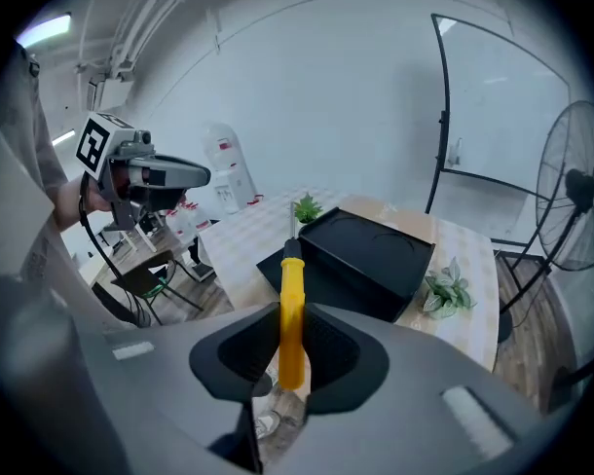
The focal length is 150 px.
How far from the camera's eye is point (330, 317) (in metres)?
0.080

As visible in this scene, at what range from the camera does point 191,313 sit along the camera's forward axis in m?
1.148

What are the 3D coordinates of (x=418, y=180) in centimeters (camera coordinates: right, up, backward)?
(84.5, 39.2, -80.9)

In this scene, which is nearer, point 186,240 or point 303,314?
point 303,314

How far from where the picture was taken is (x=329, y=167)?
1.013 meters

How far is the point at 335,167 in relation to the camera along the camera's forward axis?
0.998m

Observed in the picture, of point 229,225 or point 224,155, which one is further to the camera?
point 224,155

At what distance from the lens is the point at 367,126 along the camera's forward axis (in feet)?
2.426

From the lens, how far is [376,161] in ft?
2.843

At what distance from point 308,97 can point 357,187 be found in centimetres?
72.5

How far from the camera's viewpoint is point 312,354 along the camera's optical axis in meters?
0.084

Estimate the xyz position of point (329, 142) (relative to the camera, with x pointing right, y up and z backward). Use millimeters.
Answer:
(225, 654, -892)

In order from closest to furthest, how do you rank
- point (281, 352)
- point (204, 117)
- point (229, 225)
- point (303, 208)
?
point (281, 352), point (303, 208), point (229, 225), point (204, 117)

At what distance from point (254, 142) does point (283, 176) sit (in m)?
0.379

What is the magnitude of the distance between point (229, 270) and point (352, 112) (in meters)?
1.074

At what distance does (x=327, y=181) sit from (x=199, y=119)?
1.367 metres

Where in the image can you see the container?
[370, 260]

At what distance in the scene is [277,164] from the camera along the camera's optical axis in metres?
1.135

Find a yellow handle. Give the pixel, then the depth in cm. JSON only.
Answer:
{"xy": [290, 319], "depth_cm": 10.1}
